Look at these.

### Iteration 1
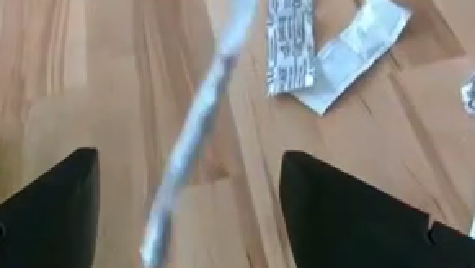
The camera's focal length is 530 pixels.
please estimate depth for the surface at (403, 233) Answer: approximately 3.0 inches
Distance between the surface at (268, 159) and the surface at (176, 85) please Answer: approximately 3.1 inches
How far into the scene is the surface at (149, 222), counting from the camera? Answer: approximately 11.1 inches
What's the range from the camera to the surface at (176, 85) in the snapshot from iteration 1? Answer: approximately 13.0 inches

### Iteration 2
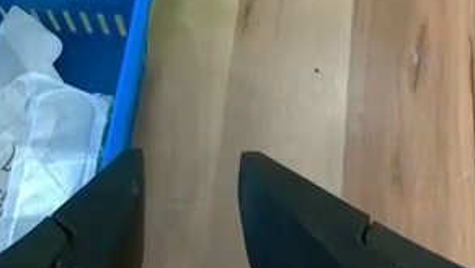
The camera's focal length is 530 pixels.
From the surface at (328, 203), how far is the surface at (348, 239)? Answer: approximately 0.4 inches
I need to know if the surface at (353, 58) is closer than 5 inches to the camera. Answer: no
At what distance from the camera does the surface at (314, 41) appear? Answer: approximately 8.3 inches
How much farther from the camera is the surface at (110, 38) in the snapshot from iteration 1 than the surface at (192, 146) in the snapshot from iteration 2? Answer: 6.2 inches

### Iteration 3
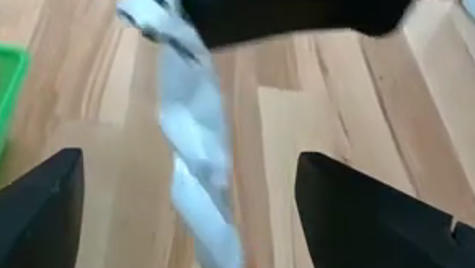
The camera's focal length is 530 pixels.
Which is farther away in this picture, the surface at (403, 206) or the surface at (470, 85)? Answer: the surface at (470, 85)
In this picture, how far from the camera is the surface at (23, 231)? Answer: approximately 2.7 inches
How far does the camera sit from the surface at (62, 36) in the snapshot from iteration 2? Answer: approximately 8.2 inches
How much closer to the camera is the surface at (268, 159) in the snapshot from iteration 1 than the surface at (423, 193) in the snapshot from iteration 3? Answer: 2.2 inches
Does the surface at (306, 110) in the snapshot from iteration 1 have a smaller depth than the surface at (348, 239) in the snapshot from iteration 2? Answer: no
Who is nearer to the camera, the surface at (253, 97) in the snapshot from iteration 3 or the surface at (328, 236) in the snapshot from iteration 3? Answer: the surface at (328, 236) in the snapshot from iteration 3
